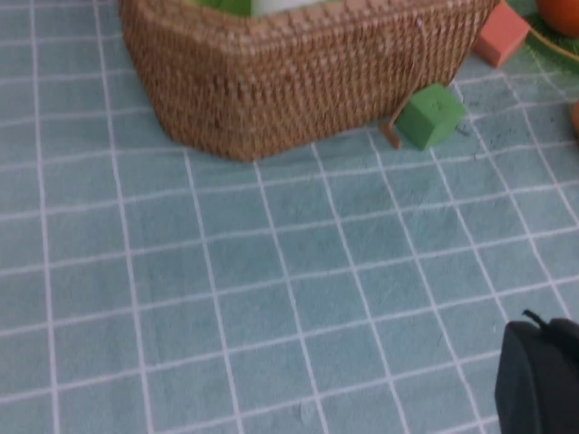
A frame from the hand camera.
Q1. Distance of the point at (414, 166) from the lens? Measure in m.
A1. It's 0.428m away.

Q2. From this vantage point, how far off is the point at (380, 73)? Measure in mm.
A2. It's roughly 386mm from the lens.

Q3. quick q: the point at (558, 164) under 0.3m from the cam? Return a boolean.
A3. False

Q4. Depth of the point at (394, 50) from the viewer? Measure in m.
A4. Estimated at 0.369m.

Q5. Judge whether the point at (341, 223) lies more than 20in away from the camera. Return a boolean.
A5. False

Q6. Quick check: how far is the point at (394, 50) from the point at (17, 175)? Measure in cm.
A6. About 26.8cm.

